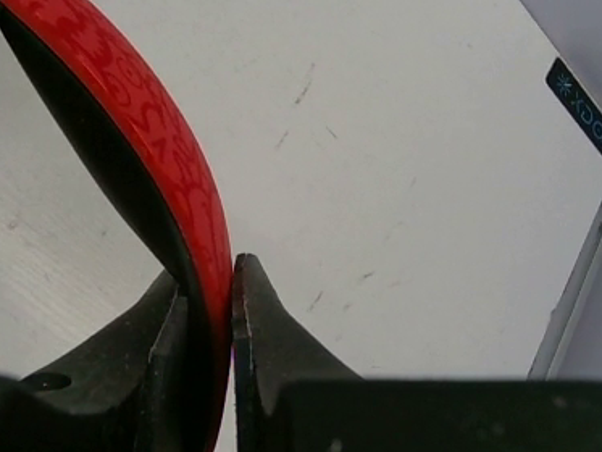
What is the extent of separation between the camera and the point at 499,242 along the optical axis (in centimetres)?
50.4

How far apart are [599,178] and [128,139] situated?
56.4 centimetres

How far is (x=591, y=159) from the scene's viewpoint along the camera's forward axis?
58.0cm

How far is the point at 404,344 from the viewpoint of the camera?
0.442m

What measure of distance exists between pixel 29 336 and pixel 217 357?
0.232 metres

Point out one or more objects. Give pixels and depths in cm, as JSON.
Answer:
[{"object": "red headband", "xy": [91, 33], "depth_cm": 10.5}]

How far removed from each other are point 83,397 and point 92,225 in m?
0.279

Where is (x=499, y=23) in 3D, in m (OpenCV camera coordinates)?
(0.163, -0.168, 0.530)

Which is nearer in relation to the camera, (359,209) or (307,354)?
(307,354)

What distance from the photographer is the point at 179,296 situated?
10.9cm

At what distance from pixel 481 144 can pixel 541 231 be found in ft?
0.301

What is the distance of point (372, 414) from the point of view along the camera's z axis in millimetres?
37

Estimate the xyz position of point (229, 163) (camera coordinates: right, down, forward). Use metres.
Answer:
(-0.044, -0.038, 0.381)

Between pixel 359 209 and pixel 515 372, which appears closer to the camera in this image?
pixel 359 209

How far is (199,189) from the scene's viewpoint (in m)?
0.112

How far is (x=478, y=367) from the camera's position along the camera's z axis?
47.9 cm

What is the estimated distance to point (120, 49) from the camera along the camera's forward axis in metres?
0.110

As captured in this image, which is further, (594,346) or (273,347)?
(594,346)
